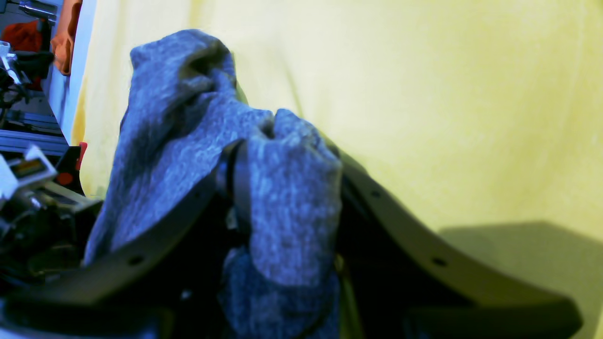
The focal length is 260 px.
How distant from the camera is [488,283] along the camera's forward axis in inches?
2.02

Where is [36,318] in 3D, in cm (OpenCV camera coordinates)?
(-4.1, 2.3, 4.0)

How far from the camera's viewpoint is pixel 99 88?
41.2 centimetres

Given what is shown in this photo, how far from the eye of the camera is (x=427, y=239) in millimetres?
65

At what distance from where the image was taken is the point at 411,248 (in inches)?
2.44

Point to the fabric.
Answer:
[198,141]

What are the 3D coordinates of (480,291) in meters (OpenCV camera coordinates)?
(0.035, 0.023, 0.049)

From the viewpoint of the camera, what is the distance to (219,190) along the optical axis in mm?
88

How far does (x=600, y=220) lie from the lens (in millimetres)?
74

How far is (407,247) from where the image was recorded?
0.203 feet

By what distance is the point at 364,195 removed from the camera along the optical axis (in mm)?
83
